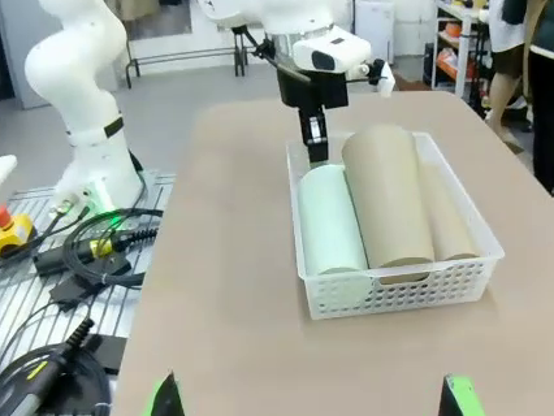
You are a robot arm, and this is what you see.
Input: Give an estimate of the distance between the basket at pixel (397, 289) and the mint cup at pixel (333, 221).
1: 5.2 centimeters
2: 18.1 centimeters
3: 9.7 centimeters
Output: 3
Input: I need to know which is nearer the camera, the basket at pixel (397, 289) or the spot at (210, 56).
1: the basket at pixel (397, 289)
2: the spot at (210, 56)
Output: 1
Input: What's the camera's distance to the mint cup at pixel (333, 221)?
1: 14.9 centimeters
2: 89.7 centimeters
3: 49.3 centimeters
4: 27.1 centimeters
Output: 3
